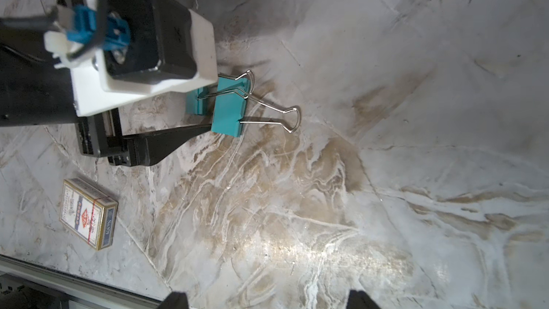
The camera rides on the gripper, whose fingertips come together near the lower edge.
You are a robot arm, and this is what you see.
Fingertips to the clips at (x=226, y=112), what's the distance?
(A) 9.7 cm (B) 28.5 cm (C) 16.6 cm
C
